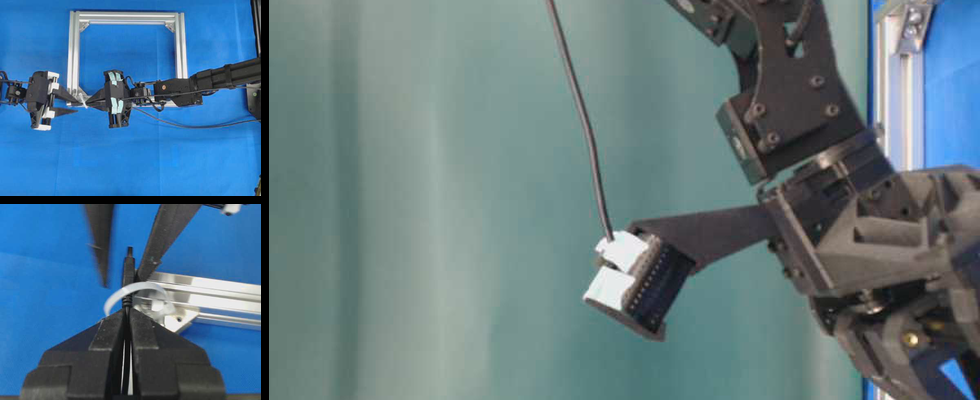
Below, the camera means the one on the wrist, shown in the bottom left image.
Query: depth from camera for pixel column 105, row 297
(in inches)
Result: ~9.1in
Query: Would you say pixel column 164, row 392 lies more than 1in from where the camera is? Answer yes or no.
Result: yes
Query: From this vantage point, how far off is pixel column 199, row 384 in inches?
Result: ~2.9in
Query: Please compare pixel column 240, row 291 and the plug at column 128, row 269 and say which is nearer to the camera.
Result: the plug at column 128, row 269
